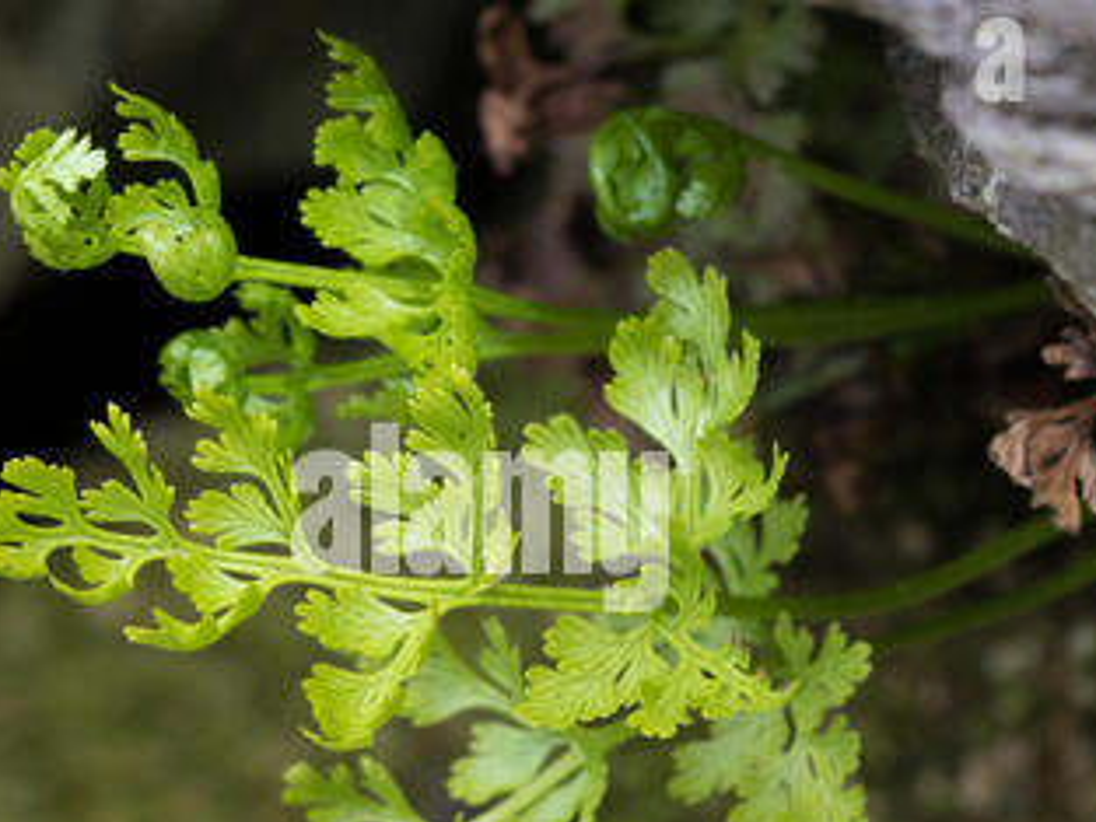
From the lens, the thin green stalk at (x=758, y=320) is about 20 centimeters away.
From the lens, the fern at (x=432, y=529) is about 17 centimeters away.
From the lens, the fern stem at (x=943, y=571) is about 20 centimeters away.
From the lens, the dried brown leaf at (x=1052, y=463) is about 19 centimeters away.
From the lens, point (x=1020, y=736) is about 26 centimeters away.
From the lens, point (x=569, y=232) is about 24 centimeters away.
